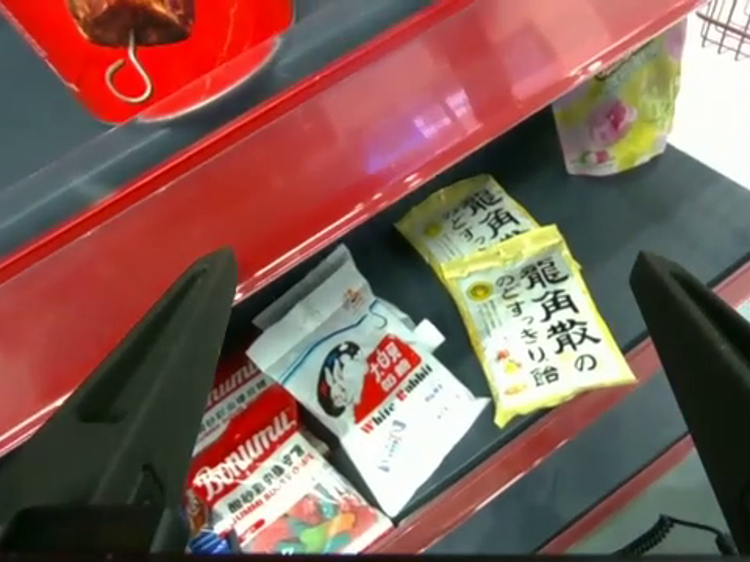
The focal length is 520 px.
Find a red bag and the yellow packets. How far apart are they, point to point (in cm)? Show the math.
Red bag: at (252, 476), depth ≈ 48.0 cm
Yellow packets: at (533, 313), depth ≈ 52.0 cm
Offset across the image ≈ 31.2 cm
Depth offset = 52.0 - 48.0 = 4.0 cm
Straight-line distance = √(offset across the image² + depth offset²) = √(31.2² + 4.0²) = 31.5 cm
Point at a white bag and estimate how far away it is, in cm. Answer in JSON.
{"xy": [369, 391], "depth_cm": 50.0}
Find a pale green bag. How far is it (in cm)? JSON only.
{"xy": [619, 102], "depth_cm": 56.5}
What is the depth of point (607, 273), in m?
0.56
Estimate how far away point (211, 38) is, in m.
0.12
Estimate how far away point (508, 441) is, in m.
0.49
